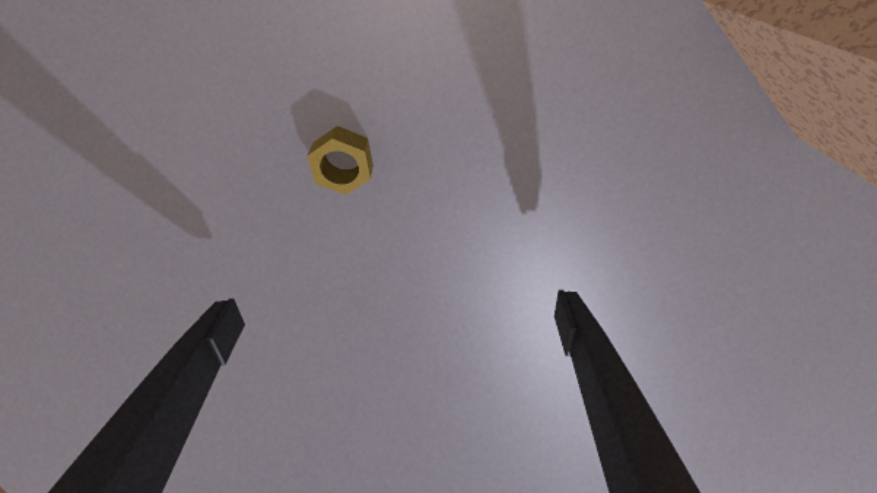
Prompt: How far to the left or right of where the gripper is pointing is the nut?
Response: Looks like 1.7 centimetres left.

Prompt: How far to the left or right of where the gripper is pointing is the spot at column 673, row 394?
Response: Looks like 13.3 centimetres right.

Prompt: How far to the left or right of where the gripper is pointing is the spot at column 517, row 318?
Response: Looks like 4.6 centimetres right.

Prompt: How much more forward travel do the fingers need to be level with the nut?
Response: 1.4 centimetres.

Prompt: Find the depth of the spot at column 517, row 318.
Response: It's roughly 17.4 centimetres from the lens.

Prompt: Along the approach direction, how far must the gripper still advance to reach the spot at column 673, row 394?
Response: Around 2.8 centimetres to go.

